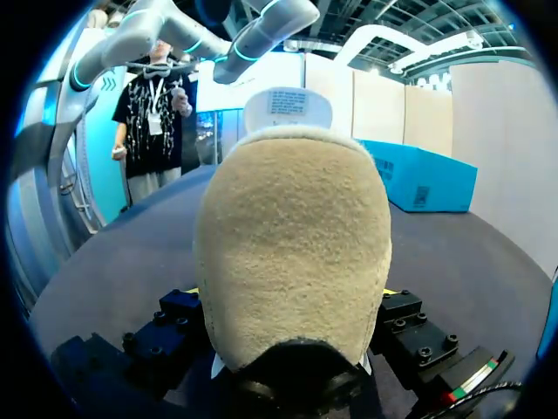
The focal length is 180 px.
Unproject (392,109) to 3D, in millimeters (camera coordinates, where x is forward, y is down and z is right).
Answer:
(1851, -1379, 1331)

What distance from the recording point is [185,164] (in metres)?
1.935

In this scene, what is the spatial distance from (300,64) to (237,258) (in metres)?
1.979

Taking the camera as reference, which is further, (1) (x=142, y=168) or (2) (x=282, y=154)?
(1) (x=142, y=168)

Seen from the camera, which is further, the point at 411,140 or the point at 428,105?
the point at 411,140

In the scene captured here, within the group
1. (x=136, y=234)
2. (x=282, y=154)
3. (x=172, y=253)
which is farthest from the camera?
(x=136, y=234)

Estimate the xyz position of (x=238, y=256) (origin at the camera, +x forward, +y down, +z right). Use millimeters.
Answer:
(55, 13, -17)

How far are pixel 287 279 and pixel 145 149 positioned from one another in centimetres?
103.5

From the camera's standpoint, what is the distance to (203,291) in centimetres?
6.1

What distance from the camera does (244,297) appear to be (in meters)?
0.053

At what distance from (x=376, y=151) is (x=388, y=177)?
96 mm

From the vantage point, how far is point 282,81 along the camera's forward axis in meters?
1.430

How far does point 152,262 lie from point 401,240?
0.344 meters

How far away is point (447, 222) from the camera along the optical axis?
30.3 cm

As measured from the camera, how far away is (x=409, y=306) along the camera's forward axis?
65 millimetres

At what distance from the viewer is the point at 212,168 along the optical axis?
74.8 cm

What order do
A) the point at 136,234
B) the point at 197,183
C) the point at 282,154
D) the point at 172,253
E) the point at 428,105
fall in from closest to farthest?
1. the point at 282,154
2. the point at 172,253
3. the point at 136,234
4. the point at 197,183
5. the point at 428,105

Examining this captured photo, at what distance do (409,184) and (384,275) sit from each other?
1.161 feet

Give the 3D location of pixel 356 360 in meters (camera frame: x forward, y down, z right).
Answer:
(0.055, 0.060, 0.027)

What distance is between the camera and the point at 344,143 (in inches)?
2.34

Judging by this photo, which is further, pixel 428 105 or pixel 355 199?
pixel 428 105

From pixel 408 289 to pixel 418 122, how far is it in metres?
2.418

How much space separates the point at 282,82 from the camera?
56.47 inches
